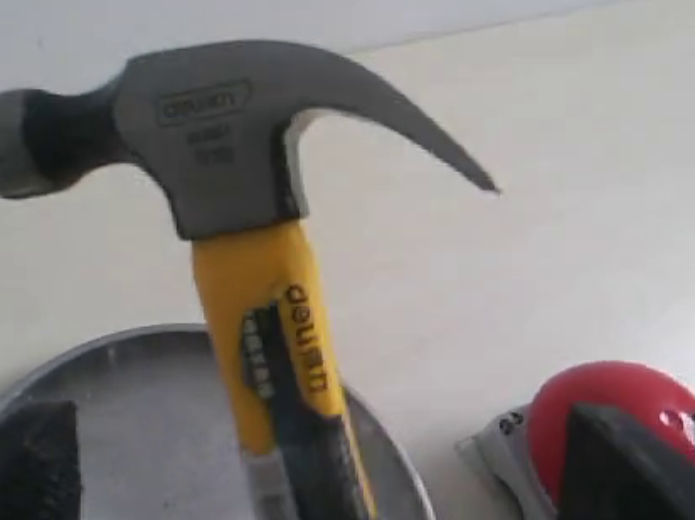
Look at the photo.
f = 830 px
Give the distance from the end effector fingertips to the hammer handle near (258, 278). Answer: The distance separating the hammer handle from the fingertips is 4.7 cm.
